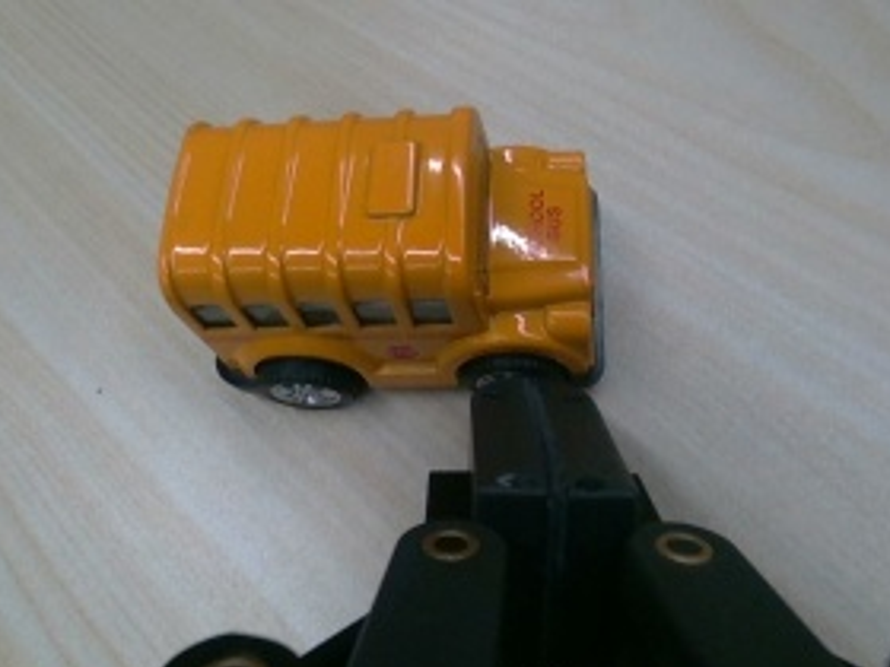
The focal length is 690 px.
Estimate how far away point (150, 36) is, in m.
0.152
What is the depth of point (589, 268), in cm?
8.9
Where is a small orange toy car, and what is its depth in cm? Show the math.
Position in the image: (379, 246)
Opposite edges: (159, 271), (594, 245)
Size in pixels = √((594 − 159)² + (271 − 245)²) = 436 px
True size ≈ 5.9 cm
Distance from the camera = focal length × true size / size in pixels = 690 × 5.9 / 436 = 9.3 cm
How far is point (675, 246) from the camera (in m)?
0.122
